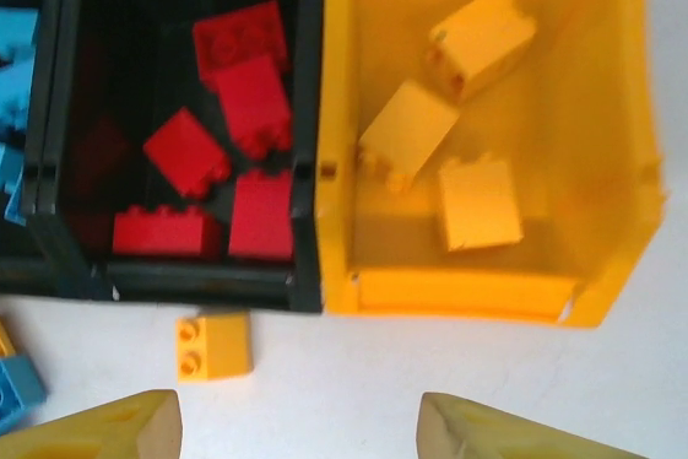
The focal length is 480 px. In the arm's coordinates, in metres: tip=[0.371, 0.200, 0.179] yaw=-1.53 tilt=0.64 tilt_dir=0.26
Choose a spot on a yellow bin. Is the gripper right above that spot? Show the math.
Yellow bin: at (615, 169)
Spot straight below the gripper: (347, 356)
Error right in the picture ≈ 0.105 m
Error up in the picture ≈ 0.076 m
Picture right, in the arm's axes = (cos(yaw), sin(yaw)) = (cos(-1.53), sin(-1.53)) = (0.041, -0.999)
Picture up, in the arm's axes = (-sin(yaw), cos(yaw)) = (0.999, 0.041)
Move = error right * picture right + error up * picture up = 0.105 * (0.041, -0.999) + 0.076 * (0.999, 0.041) = (0.080, -0.102) m
New position = tip + move = (0.371, 0.200) + (0.080, -0.102) = (0.451, 0.098) m
Distance to move = sqrt(0.080^2 + (-0.102)^2) = 0.130 m
Lined up (within 0.02 m)? 0.130 >= 0.02, so no
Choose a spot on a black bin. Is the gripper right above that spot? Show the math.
Black bin: at (124, 59)
Spot straight below the gripper: (347, 356)
Error right in the picture ≈ -0.115 m
Error up in the picture ≈ 0.155 m
Picture right, in the arm's axes = (cos(yaw), sin(yaw)) = (cos(-1.53), sin(-1.53)) = (0.041, -0.999)
Picture up, in the arm's axes = (-sin(yaw), cos(yaw)) = (0.999, 0.041)
Move = error right * picture right + error up * picture up = -0.115 * (0.041, -0.999) + 0.155 * (0.999, 0.041) = (0.150, 0.121) m
New position = tip + move = (0.371, 0.200) + (0.150, 0.121) = (0.521, 0.321) m
Distance to move = sqrt(0.150^2 + 0.121^2) = 0.193 m
Lined up (within 0.02 m)? 0.193 >= 0.02, so no
